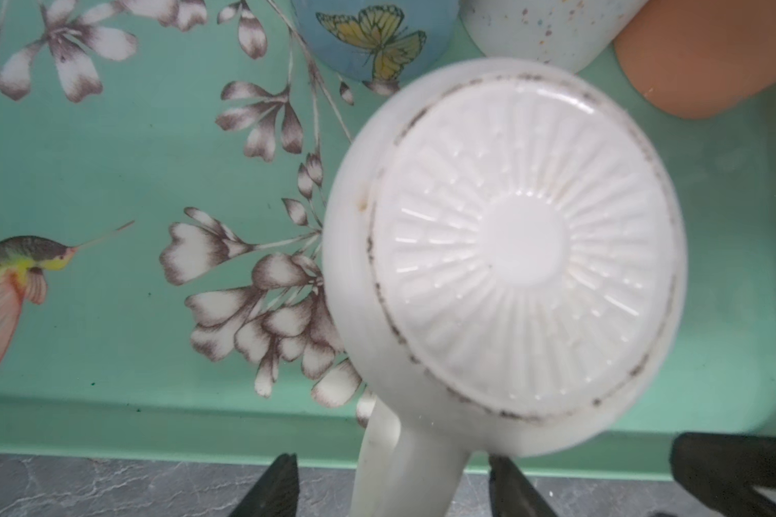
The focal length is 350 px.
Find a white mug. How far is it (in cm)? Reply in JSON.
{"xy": [505, 238], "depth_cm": 7.9}
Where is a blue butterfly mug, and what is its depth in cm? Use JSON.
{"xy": [375, 9], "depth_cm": 13.4}
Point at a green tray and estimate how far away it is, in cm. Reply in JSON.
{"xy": [101, 384], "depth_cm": 14.4}
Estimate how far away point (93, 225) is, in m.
0.150
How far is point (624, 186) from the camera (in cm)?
8.2
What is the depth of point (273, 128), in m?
0.164
